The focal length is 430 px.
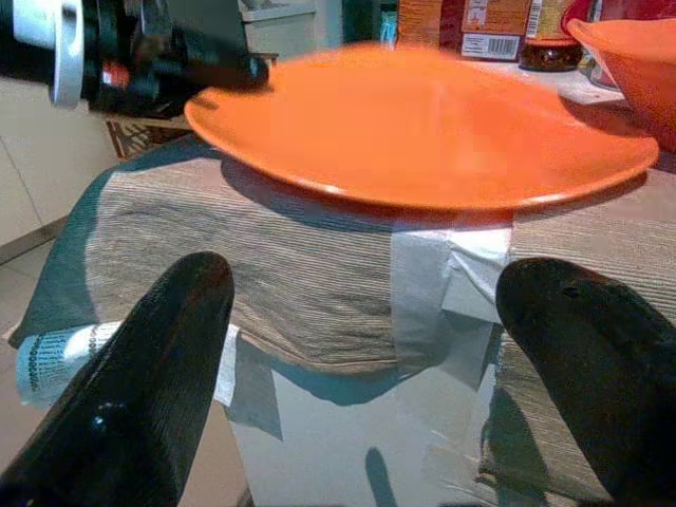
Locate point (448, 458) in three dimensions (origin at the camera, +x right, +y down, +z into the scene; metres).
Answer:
(0.069, 0.131, 0.266)

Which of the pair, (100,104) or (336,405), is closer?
(100,104)

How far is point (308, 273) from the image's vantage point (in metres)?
0.199

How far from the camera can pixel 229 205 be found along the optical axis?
208 millimetres

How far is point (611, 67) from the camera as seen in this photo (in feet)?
0.714

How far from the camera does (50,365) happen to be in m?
0.265

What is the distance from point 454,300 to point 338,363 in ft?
0.255

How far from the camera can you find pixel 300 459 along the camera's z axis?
36.1cm

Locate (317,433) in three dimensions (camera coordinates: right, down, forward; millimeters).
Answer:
(-16, 141, 326)

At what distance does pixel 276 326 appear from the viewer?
0.230 m

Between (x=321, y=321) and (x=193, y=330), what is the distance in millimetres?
135

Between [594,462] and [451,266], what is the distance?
3.92 inches

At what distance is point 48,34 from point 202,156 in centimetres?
9.0

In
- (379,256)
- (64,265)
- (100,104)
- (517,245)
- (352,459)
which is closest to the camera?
(517,245)

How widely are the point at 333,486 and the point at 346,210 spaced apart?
279 mm

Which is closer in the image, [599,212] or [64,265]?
[599,212]

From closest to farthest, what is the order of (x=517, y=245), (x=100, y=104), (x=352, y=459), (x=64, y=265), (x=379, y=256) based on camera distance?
(x=517, y=245)
(x=379, y=256)
(x=100, y=104)
(x=64, y=265)
(x=352, y=459)

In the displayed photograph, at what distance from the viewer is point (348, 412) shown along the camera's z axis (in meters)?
0.292

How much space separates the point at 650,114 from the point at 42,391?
38.7 cm

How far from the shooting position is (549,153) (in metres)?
0.221

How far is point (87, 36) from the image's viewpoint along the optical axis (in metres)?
0.193

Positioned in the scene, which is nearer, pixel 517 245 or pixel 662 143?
pixel 517 245

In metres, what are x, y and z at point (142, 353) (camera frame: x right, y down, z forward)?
(-0.029, 0.015, 0.063)
